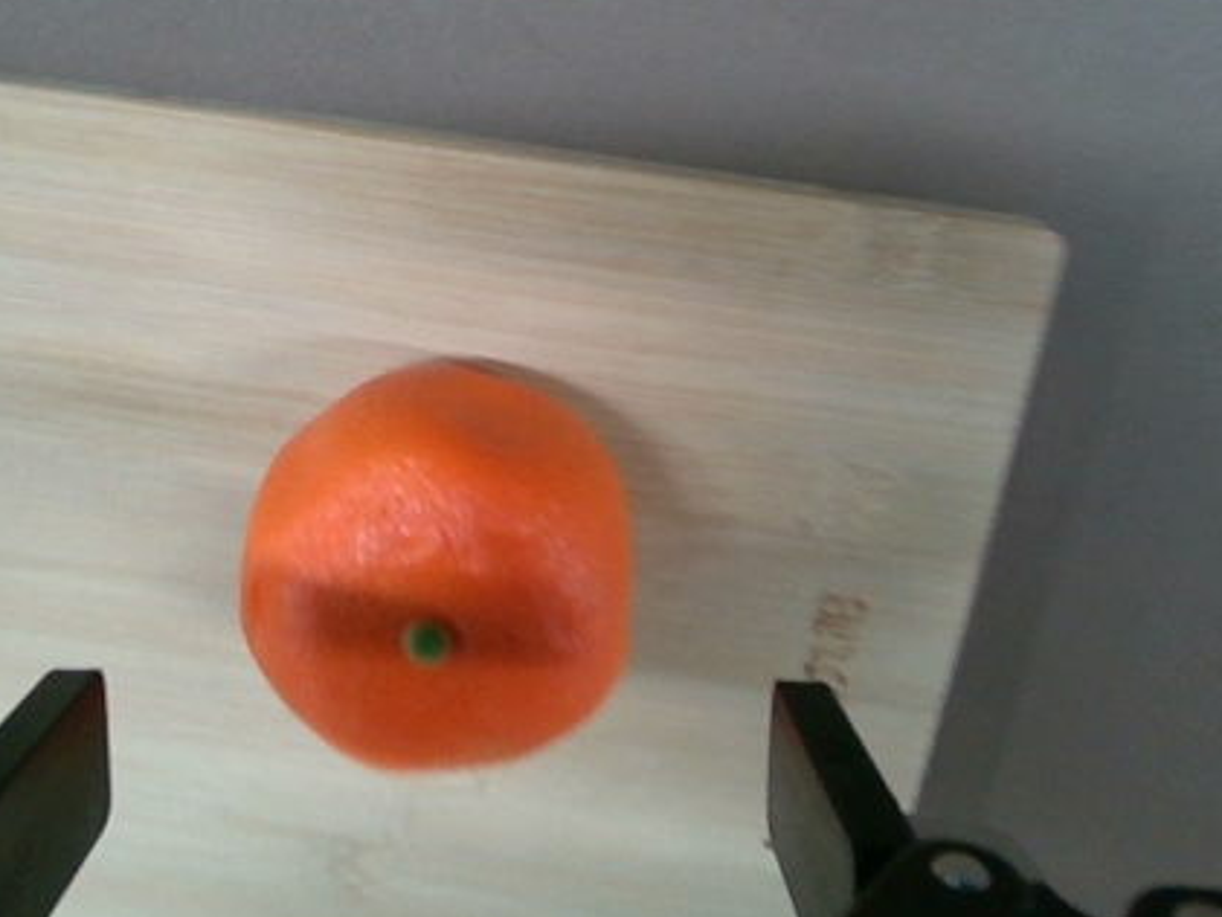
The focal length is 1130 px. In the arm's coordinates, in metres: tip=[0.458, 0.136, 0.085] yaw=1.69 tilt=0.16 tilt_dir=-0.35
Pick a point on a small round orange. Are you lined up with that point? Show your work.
Small round orange: at (436, 561)
Going straight down, the gripper lands at: (459, 656)
Error right in the picture ≈ -0.003 m
Error up in the picture ≈ 0.016 m
Picture right, in the arm's axes = (cos(yaw), sin(yaw)) = (cos(1.69), sin(1.69)) = (-0.119, 0.993)
Picture up, in the arm's axes = (-sin(yaw), cos(yaw)) = (-0.993, -0.119)
Move = error right · picture right + error up · picture up = -0.003 · (-0.119, 0.993) + 0.016 · (-0.993, -0.119) = (-0.016, -0.005) m
Target = tip + move = (0.458, 0.136) + (-0.016, -0.005) = (0.442, 0.131) m
Distance to move = √((-0.016)² + (-0.005)²) = 0.017 m
Lined up (within 0.02 m)? 0.017 < 0.02, so yes
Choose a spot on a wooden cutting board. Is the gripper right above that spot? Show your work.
Wooden cutting board: at (158, 338)
Going straight down, the gripper lands at: (459, 656)
Error right in the picture ≈ -0.069 m
Error up in the picture ≈ 0.041 m
Picture right, in the arm's axes = (cos(yaw), sin(yaw)) = (cos(1.69), sin(1.69)) = (-0.119, 0.993)
Picture up, in the arm's axes = (-sin(yaw), cos(yaw)) = (-0.993, -0.119)
Move = error right · picture right + error up · picture up = -0.069 · (-0.119, 0.993) + 0.041 · (-0.993, -0.119) = (-0.033, -0.073) m
Target = tip + move = (0.458, 0.136) + (-0.033, -0.073) = (0.425, 0.063) m
Distance to move = √((-0.033)² + (-0.073)²) = 0.080 m
Lined up (within 0.02 m)? 0.080 ≥ 0.02, so no
